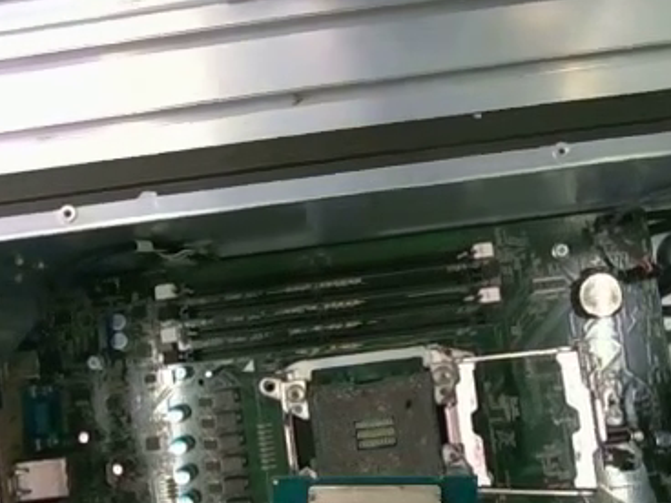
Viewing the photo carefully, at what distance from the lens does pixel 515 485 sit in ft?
1.094

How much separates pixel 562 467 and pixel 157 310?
205mm

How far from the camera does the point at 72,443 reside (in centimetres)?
33.5

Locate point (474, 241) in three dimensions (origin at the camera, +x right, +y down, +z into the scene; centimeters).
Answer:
(6.7, -0.4, 34.8)

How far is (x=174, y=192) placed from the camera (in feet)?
0.664

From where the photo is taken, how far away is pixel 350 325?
1.126 feet

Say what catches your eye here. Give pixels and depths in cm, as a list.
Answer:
- cpu cover (531, 425): 33.7 cm

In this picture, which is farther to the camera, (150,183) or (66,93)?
(66,93)

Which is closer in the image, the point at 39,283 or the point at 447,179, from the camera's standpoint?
the point at 447,179

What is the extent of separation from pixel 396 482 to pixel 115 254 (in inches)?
7.48

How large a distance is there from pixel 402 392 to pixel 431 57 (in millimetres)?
175

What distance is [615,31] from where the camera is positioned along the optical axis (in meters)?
0.383

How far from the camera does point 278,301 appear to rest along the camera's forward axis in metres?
0.345

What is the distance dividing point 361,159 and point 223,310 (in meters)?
0.163

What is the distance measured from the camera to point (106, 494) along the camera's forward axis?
33.5 centimetres

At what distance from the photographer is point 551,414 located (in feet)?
1.107

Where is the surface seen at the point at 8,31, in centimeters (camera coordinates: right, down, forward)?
(-17.5, -11.7, 39.1)

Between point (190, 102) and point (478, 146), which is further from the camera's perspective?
point (190, 102)
